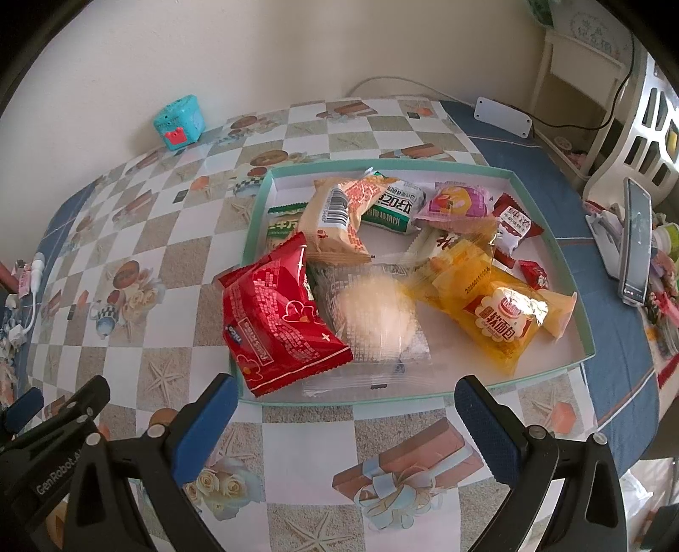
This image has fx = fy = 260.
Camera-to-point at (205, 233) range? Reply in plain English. Close to 255mm.
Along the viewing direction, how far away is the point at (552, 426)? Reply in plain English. About 146mm.
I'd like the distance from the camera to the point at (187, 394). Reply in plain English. The camera is 178mm from the point at (187, 394).
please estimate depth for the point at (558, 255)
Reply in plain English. Roughly 194mm.
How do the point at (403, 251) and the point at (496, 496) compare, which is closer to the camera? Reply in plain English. The point at (496, 496) is closer.
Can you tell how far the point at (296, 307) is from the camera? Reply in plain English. Approximately 147mm.
